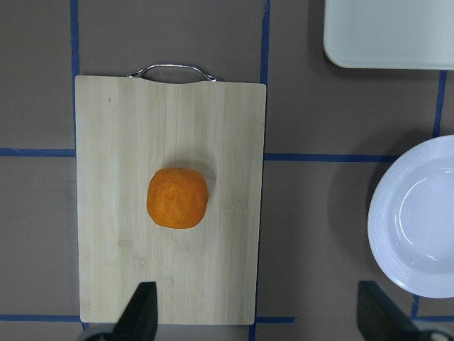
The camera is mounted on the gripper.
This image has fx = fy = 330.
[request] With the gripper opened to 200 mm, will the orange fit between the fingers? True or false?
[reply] true
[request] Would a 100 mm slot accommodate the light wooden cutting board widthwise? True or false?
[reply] false
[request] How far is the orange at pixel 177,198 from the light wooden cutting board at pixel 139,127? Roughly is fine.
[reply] 119 mm
